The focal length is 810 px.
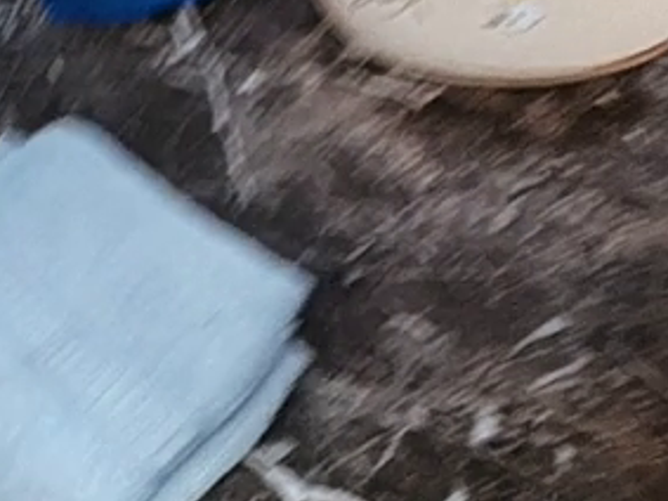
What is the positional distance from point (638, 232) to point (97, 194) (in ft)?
0.74

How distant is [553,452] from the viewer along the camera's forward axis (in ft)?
0.91

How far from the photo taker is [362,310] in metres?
0.31

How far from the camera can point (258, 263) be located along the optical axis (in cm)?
30.2

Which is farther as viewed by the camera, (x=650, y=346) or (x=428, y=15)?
(x=428, y=15)

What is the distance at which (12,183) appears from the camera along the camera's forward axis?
1.112 feet

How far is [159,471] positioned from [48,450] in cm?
4.4

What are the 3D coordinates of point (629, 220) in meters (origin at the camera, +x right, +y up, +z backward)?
(0.121, 0.009, -0.318)

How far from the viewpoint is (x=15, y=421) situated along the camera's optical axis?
287mm

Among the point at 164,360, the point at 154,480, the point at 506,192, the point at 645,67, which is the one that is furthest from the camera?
the point at 645,67

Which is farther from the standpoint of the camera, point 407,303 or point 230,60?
point 230,60

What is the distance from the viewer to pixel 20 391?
0.29 metres

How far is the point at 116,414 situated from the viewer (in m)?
0.29

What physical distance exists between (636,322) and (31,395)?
0.23 meters

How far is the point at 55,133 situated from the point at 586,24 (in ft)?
0.82

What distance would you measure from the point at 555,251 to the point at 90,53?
0.24 meters

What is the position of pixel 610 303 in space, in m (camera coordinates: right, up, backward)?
(0.107, -0.022, -0.303)

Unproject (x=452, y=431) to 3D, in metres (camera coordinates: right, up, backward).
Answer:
(0.043, -0.064, -0.283)

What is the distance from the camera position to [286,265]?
1.038 ft

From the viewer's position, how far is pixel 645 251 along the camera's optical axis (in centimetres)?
31.2

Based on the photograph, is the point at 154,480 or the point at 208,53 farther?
the point at 208,53

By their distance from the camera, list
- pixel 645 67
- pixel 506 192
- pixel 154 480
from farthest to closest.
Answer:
1. pixel 645 67
2. pixel 506 192
3. pixel 154 480

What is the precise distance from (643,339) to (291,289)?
0.14 metres
